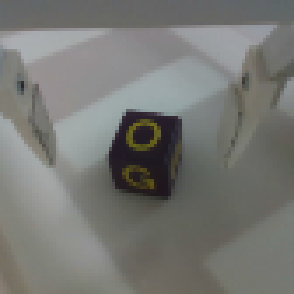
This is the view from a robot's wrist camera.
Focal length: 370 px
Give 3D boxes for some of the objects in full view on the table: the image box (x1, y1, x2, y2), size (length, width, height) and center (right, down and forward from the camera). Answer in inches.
dark purple letter cube: [108, 112, 182, 196]; [1.5, 1.4, 1.4]; [0.1, 0.2, 8.8] in

